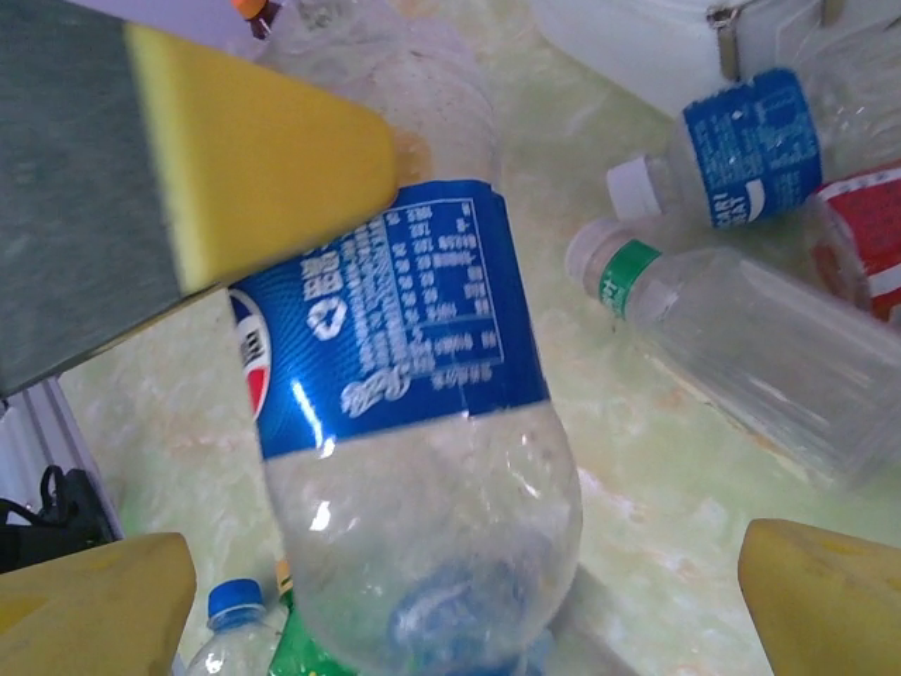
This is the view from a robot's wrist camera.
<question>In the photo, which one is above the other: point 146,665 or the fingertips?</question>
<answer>The fingertips.</answer>
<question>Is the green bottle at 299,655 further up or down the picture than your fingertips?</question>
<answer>Down.</answer>
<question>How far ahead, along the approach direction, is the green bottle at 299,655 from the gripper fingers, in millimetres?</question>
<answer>Approx. 102 mm.</answer>
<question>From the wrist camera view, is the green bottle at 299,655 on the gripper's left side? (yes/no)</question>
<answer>yes</answer>
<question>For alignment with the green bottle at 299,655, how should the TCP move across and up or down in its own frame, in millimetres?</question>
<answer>75 mm left, 172 mm down.</answer>
